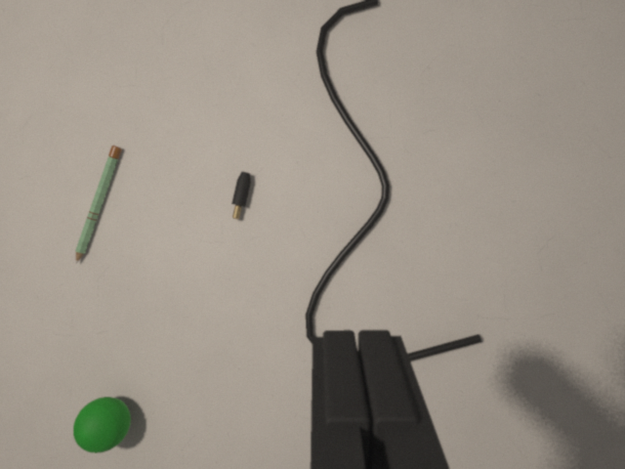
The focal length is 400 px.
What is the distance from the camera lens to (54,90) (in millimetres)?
357

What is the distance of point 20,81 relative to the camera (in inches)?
14.32

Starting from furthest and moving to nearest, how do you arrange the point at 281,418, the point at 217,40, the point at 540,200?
the point at 217,40, the point at 281,418, the point at 540,200

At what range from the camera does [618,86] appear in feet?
0.922

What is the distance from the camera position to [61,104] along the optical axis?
35.5 cm

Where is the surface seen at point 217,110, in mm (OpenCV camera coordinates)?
(-78, -102, 330)

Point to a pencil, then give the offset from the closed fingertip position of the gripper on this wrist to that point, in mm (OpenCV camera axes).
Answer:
(97, 201), offset (-192, -65, 225)

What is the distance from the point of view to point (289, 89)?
32.1 centimetres

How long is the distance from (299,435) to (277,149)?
8.78 inches

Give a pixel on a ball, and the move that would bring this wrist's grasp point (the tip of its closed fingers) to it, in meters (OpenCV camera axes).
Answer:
[102, 424], offset (-0.168, 0.103, 0.186)

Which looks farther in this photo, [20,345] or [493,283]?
[20,345]

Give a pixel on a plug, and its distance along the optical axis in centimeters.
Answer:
(241, 193), 31.3 centimeters

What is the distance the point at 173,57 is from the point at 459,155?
248mm

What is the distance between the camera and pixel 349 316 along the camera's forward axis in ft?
1.001

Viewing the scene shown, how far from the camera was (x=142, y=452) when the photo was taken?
0.328m

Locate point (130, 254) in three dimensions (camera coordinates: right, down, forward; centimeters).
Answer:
(-15.3, 1.7, 33.8)

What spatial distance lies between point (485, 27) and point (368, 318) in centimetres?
23.3

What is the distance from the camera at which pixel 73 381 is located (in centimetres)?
34.2

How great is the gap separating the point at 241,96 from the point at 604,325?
31.6 centimetres

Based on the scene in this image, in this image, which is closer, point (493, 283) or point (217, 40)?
point (493, 283)
